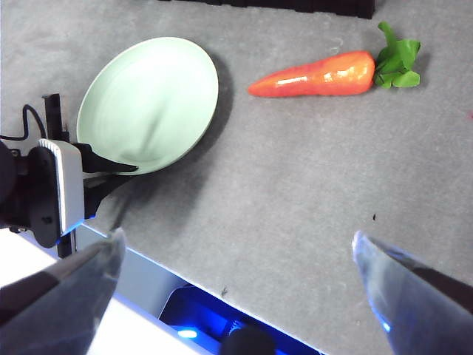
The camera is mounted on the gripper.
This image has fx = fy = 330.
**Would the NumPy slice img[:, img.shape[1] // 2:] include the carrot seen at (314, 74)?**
yes

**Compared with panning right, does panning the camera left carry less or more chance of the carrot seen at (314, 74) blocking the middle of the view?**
less

